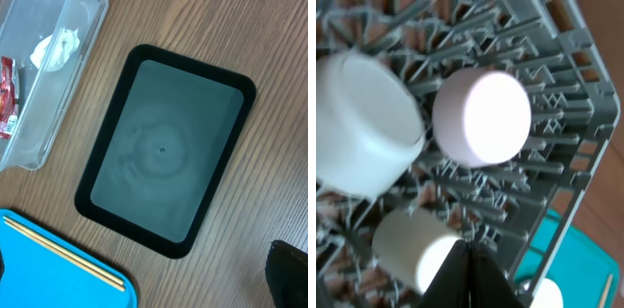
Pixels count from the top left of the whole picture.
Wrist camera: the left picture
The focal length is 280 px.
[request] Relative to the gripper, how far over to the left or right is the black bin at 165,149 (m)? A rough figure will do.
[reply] Around 0.05 m right.
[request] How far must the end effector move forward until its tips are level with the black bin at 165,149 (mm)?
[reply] 321 mm or so.
